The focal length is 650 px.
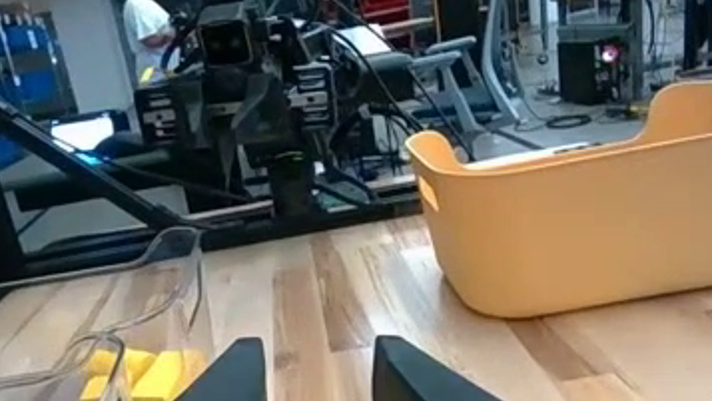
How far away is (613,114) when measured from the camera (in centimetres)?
492.4

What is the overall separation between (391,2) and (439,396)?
5013 millimetres

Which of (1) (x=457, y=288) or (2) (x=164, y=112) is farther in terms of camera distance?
(2) (x=164, y=112)

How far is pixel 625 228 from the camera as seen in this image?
0.46 meters

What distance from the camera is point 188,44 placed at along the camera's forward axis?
0.61 meters

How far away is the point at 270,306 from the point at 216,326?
54mm

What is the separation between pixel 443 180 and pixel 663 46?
16.475 ft

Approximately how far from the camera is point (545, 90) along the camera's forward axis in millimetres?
5503

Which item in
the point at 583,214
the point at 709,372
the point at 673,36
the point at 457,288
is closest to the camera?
the point at 709,372

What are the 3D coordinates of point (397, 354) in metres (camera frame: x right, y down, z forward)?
(0.006, 0.023, 0.097)

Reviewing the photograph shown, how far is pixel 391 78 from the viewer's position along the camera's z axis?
113.9 cm

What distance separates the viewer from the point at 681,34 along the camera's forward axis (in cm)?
483.2

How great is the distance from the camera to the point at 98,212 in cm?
98.1

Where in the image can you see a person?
(144, 14)

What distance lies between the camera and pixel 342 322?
1.731ft

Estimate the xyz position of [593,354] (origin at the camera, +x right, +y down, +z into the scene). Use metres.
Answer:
(0.151, 0.100, 0.439)

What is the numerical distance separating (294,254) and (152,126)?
0.672ft

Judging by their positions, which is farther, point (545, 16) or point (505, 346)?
point (545, 16)
